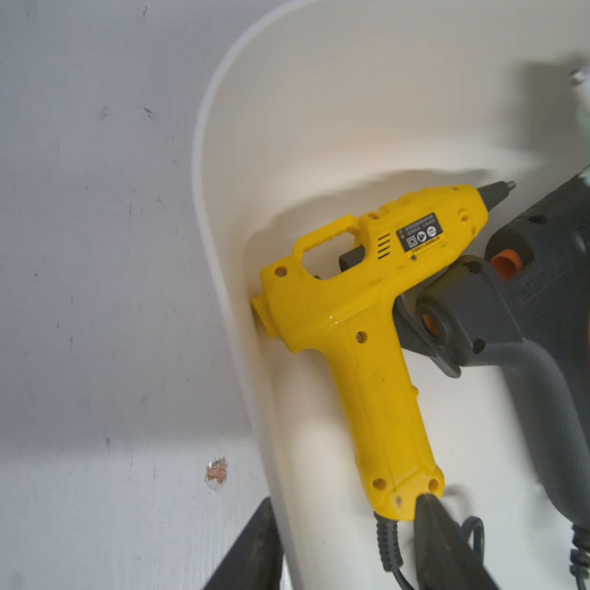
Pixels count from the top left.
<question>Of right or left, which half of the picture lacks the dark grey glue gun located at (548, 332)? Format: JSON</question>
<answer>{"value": "left"}</answer>
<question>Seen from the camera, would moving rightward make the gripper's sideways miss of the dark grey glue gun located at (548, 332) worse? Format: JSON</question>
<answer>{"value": "no"}</answer>
